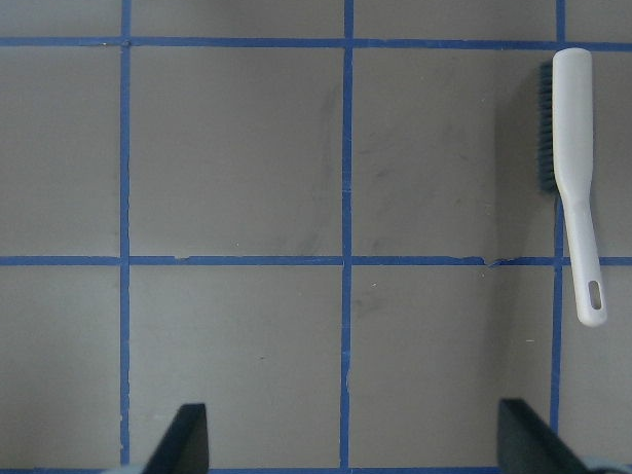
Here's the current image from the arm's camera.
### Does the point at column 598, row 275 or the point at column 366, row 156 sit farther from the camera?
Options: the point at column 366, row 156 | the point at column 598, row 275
the point at column 366, row 156

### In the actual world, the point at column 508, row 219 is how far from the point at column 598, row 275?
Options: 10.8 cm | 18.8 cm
10.8 cm

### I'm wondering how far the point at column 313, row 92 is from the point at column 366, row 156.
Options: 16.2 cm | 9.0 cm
9.0 cm

